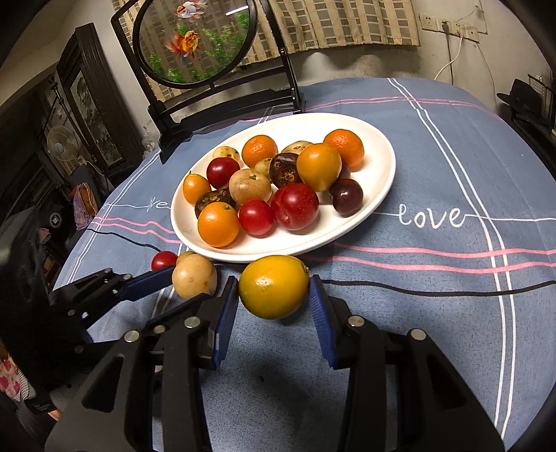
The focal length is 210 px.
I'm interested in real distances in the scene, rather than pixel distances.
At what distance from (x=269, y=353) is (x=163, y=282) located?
10.7 centimetres

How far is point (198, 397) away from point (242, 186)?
0.591 feet

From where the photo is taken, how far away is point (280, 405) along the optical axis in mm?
103

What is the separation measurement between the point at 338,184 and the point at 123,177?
186.7cm

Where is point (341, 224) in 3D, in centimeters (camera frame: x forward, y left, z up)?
(17.2, -5.5, 0.2)

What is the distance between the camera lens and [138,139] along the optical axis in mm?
1277

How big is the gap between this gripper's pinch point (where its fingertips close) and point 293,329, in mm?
38

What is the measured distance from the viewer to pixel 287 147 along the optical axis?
22.8cm

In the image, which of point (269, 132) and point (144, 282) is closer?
point (144, 282)

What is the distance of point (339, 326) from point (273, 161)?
6.54 inches

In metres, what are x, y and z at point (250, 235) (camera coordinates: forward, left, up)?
(0.200, 0.024, -0.008)

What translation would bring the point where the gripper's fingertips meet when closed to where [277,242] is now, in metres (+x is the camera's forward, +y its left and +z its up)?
(0.056, -0.001, 0.023)

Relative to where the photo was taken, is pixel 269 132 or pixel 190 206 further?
pixel 269 132

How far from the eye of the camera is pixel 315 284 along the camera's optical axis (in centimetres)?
11.1

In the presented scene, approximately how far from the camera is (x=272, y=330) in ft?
0.467

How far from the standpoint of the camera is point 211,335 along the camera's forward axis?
0.238 ft

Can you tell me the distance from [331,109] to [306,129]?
11.0cm

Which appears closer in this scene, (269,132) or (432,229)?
(432,229)

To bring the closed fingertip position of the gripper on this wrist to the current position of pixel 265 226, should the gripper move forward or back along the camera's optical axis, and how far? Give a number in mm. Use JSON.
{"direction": "forward", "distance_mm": 52}

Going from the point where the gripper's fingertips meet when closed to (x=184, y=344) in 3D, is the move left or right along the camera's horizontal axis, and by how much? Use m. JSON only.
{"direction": "left", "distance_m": 0.034}

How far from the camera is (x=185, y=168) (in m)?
0.359

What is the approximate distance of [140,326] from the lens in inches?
6.81

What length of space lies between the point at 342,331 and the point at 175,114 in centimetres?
151.6

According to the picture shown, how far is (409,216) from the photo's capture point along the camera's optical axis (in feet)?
0.531

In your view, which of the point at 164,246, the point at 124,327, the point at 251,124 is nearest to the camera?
the point at 124,327

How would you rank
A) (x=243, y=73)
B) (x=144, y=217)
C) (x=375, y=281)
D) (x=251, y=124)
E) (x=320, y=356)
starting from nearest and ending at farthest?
1. (x=320, y=356)
2. (x=375, y=281)
3. (x=144, y=217)
4. (x=251, y=124)
5. (x=243, y=73)

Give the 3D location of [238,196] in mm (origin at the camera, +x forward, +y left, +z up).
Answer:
(205, 36, 29)
